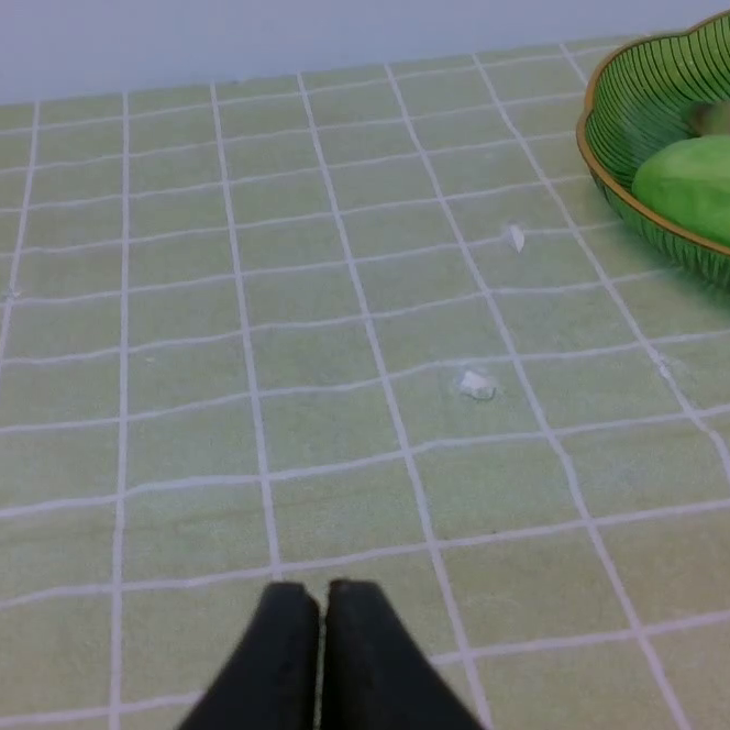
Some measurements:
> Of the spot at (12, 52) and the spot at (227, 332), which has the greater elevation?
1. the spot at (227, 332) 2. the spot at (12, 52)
2. the spot at (12, 52)
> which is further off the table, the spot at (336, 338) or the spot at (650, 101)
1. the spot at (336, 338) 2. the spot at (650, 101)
2. the spot at (650, 101)
